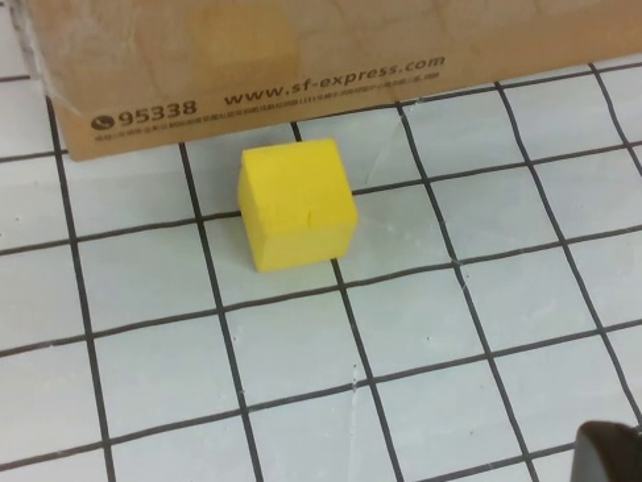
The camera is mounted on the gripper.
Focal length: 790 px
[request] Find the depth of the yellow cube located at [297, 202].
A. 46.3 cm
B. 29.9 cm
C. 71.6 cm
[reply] B
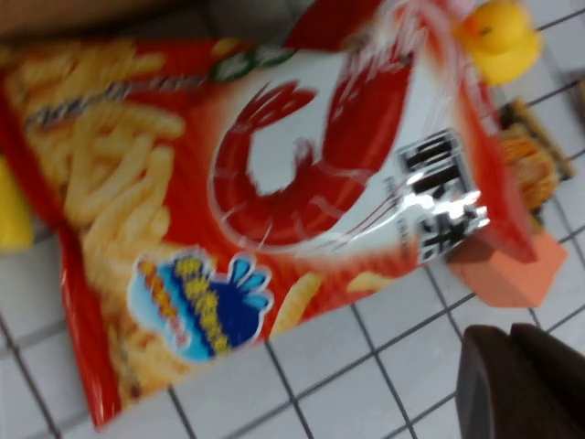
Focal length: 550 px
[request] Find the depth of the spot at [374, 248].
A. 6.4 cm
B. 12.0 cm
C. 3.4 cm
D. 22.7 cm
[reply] D
